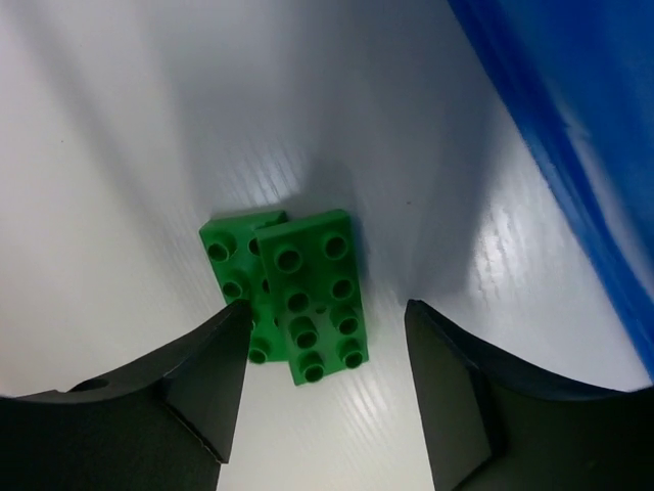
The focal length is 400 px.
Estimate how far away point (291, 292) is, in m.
0.135
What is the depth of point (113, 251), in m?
0.167
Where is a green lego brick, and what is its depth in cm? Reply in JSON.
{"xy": [308, 253], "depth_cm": 13.4}
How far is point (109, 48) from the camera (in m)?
0.129
